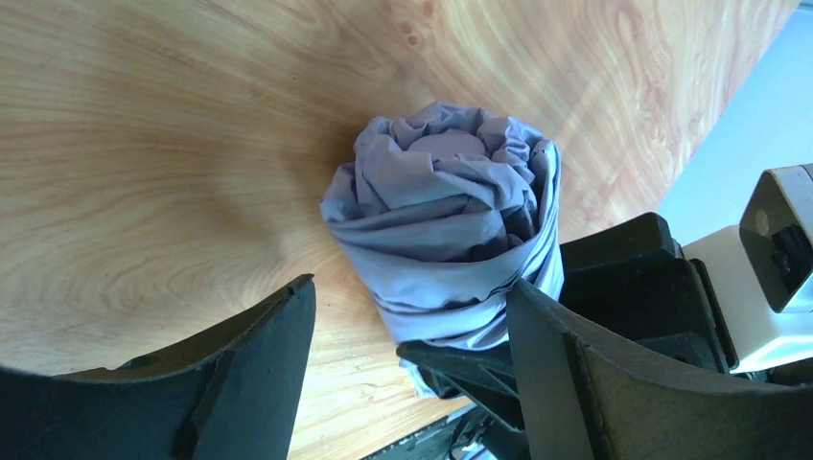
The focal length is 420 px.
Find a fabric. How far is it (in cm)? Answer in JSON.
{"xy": [441, 201], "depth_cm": 12.4}
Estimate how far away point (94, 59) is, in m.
0.086
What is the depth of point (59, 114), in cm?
8.7
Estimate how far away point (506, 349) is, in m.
0.171
